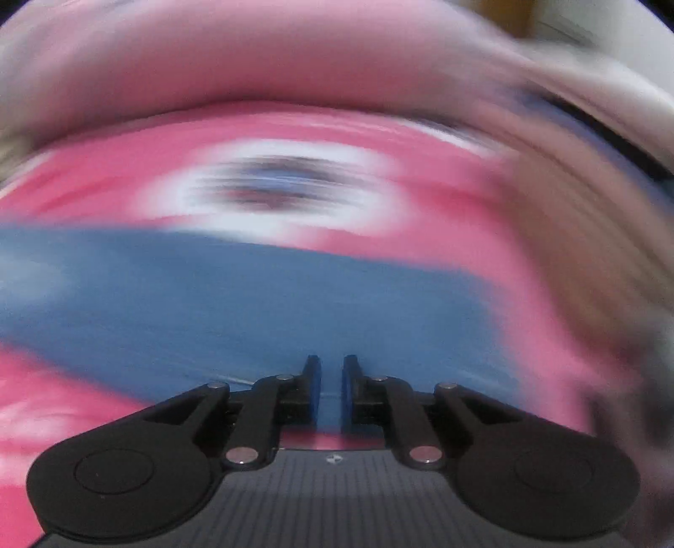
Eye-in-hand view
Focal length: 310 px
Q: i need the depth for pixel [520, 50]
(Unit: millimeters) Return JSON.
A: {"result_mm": 449}
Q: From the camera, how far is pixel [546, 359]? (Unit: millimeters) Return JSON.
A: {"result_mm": 172}
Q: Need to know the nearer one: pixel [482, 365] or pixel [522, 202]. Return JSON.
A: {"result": "pixel [482, 365]"}
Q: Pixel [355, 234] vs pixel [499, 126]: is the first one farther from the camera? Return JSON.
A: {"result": false}
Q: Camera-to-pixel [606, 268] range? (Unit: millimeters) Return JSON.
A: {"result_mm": 189}
